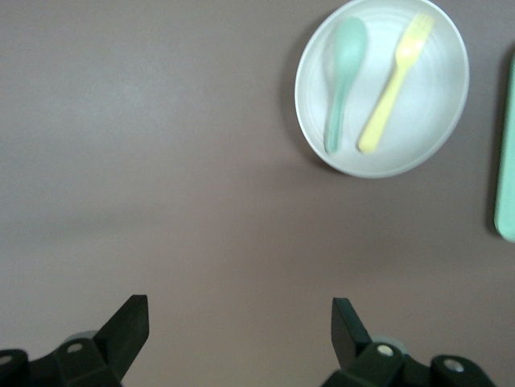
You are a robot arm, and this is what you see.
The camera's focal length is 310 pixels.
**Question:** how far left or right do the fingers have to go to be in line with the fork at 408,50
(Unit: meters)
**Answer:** 0.182 m to the right, roughly.

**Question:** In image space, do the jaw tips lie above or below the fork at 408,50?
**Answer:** In the picture, the jaw tips are below the fork at 408,50.

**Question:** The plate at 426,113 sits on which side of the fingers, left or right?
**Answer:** My answer: right.

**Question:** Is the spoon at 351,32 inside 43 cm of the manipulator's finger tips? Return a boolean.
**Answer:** true

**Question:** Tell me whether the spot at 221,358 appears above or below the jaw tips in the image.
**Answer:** In the image, the spot at 221,358 is below the jaw tips.

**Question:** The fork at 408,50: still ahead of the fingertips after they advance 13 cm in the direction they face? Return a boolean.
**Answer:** true

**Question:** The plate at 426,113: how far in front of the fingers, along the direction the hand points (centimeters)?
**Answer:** Looks like 23.7 cm.

